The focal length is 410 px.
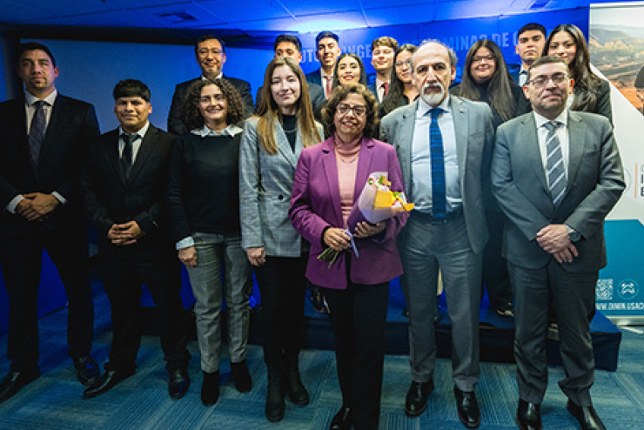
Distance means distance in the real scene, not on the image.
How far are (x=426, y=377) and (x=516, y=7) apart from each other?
205 inches

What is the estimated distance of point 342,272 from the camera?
1774 mm

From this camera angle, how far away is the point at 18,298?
2523 millimetres

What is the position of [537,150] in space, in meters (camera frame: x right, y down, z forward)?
(0.99, -0.30, 1.92)

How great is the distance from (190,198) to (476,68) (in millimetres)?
1855

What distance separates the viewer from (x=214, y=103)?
2.19m

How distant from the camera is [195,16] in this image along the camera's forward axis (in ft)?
17.1

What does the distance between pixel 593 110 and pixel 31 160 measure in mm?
3344

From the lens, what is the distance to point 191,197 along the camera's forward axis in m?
2.25

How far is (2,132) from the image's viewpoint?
2458mm

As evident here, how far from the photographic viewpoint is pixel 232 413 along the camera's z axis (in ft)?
7.46

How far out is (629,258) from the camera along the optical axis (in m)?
3.27

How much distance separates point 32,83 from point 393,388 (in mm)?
2851

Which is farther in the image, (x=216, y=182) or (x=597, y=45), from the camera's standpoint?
(x=597, y=45)

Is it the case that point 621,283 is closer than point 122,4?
Yes

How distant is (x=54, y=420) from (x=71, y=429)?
159 mm

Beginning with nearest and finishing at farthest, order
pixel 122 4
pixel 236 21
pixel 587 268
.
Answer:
pixel 587 268 < pixel 122 4 < pixel 236 21

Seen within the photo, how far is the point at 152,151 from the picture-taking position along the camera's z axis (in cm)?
238

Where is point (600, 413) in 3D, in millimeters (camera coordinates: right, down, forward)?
(1490, 1064, 2232)

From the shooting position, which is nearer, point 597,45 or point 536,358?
point 536,358

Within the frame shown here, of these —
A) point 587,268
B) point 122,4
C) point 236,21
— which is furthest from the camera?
point 236,21

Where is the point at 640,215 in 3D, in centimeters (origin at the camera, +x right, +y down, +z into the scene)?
(244, 0, 322)

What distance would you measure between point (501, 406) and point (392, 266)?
118 cm
